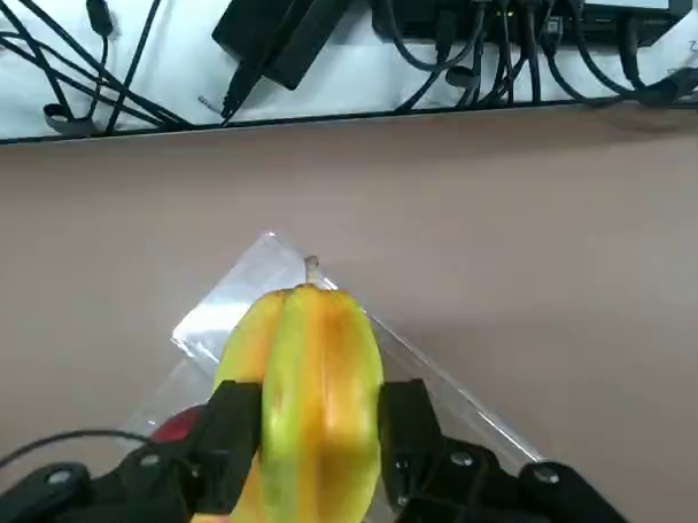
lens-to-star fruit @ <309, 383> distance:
132 millimeters
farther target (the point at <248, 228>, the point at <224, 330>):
the point at <248, 228>
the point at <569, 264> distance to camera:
371 millimeters
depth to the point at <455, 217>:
375 millimeters
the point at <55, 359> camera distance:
358 millimeters
